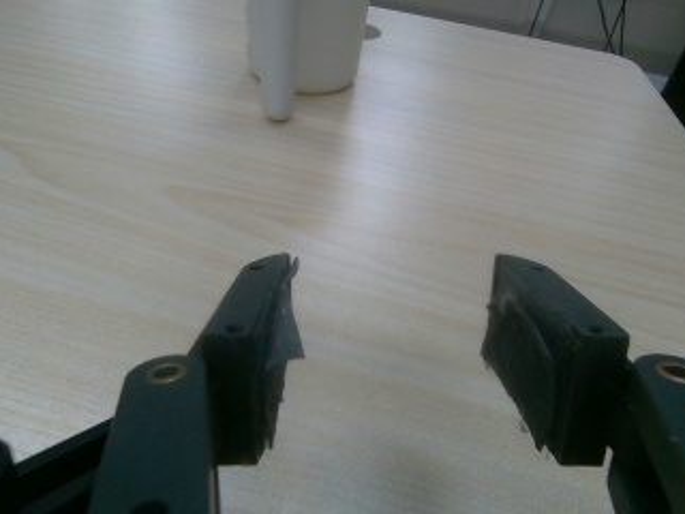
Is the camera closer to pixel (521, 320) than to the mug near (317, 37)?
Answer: yep
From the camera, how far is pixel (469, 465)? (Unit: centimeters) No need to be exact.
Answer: 13cm
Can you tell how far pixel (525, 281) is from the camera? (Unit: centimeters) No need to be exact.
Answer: 9cm
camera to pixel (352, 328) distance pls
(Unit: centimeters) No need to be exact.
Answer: 16cm
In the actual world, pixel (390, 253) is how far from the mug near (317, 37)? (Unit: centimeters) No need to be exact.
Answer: 14cm
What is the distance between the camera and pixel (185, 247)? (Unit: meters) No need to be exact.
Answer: 0.18m
